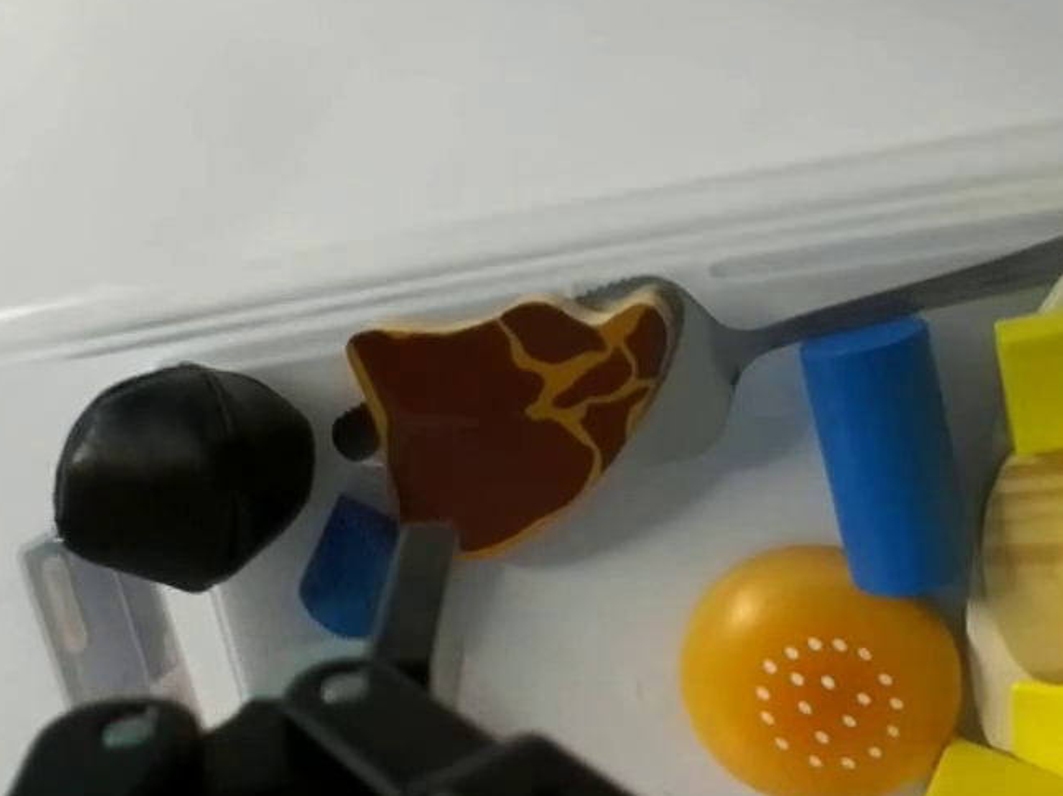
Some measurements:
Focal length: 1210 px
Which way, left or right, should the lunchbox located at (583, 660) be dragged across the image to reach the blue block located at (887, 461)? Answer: right
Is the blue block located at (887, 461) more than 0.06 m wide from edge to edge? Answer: no
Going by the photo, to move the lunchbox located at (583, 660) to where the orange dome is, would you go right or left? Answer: right
